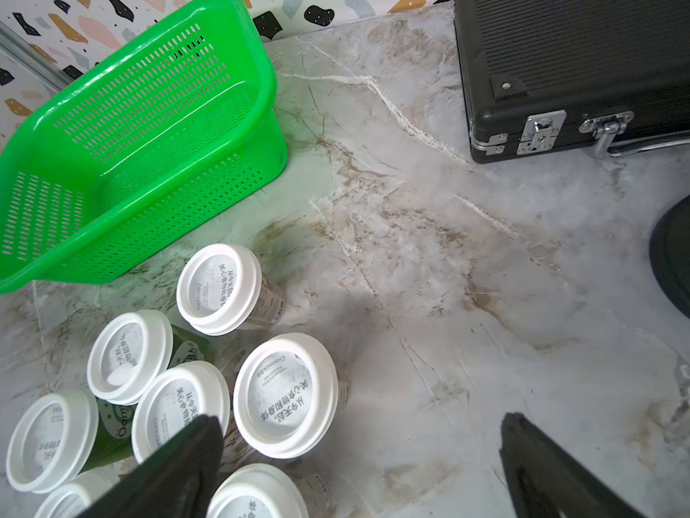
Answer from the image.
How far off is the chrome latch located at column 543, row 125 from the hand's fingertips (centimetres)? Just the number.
25.1
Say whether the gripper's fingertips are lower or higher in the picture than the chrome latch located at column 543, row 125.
Lower.
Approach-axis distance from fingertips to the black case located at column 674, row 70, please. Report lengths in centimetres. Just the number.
17.7
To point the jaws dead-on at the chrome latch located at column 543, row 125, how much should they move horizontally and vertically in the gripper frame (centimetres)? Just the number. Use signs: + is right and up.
(14.3, 7.3)
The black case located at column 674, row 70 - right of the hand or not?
Yes.
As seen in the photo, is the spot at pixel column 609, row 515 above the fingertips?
No.
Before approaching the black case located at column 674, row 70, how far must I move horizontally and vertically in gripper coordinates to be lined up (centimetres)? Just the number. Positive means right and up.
(21.6, 10.7)
